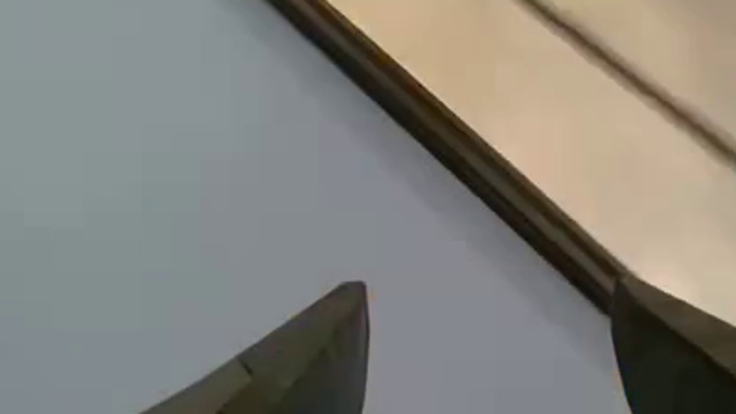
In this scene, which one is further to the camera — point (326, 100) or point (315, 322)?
point (326, 100)

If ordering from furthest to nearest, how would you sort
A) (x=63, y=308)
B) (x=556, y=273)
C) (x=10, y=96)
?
(x=10, y=96), (x=556, y=273), (x=63, y=308)

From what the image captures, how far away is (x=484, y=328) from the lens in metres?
0.291

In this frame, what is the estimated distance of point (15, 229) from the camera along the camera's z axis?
296 millimetres

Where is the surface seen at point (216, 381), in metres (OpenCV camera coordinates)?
(-0.017, 0.020, 0.071)

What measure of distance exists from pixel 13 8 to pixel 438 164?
0.862 ft

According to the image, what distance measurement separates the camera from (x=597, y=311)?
0.991ft

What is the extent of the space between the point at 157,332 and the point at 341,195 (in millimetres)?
111

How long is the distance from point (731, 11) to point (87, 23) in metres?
2.051

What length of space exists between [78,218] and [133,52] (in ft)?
0.368

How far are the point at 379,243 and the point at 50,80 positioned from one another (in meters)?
0.202

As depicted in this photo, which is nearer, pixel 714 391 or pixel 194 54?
pixel 714 391

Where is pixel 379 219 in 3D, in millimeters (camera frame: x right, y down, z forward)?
(7, 7, 319)

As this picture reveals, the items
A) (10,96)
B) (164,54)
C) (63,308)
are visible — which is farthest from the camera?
(164,54)

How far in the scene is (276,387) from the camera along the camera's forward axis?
69 mm

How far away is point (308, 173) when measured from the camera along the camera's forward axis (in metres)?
0.329

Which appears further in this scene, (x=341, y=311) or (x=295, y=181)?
(x=295, y=181)

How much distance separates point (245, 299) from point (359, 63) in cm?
16.2

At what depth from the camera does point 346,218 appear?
31.7 cm

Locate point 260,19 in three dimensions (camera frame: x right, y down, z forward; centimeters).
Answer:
(-6.7, -11.9, 38.8)

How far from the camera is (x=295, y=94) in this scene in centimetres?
35.9

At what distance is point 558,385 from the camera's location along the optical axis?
0.915 feet

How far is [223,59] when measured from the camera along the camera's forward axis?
0.367 metres
